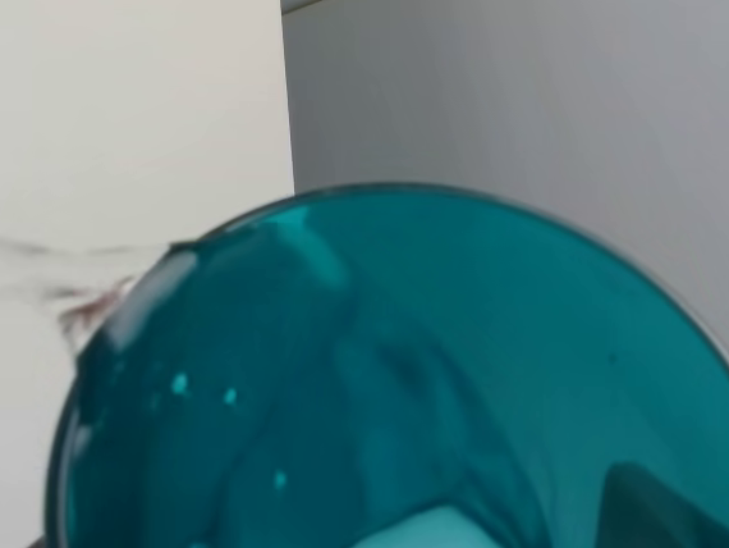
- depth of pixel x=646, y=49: 36.1 cm
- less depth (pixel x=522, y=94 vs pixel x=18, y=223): Pixel x=18, y=223
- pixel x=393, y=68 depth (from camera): 42.6 cm
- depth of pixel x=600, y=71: 37.5 cm
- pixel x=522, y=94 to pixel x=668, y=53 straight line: 7.0 cm
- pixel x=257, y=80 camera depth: 35.4 cm
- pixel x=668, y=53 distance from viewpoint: 35.6 cm
